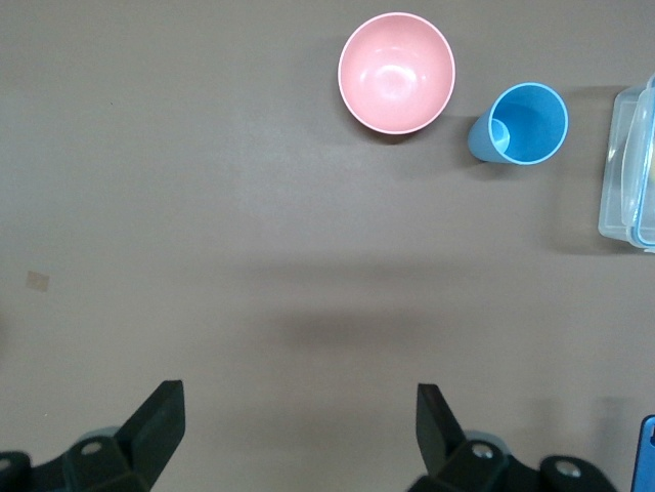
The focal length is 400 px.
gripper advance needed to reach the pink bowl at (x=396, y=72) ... 14 in.
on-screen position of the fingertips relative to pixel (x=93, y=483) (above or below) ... Above.
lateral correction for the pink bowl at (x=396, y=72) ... Right.
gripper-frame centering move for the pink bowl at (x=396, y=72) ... 4 in right / 9 in up.
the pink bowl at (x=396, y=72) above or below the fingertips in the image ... Above.
